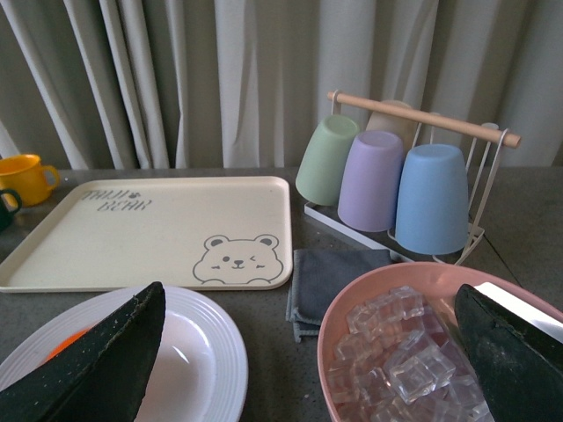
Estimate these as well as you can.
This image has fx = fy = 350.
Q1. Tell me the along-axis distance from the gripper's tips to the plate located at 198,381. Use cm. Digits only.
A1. 12.0

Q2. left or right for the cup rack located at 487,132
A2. right

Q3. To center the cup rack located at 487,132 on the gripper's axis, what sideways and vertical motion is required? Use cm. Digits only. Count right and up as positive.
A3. (20.9, -3.8)

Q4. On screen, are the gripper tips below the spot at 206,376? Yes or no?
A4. No

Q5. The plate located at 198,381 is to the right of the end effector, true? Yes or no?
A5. No

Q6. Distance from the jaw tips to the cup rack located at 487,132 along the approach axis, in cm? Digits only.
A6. 28.7

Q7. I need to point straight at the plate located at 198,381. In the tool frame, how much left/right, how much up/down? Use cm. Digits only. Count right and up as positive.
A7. (-8.3, -21.8)

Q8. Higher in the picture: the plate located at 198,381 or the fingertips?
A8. The fingertips

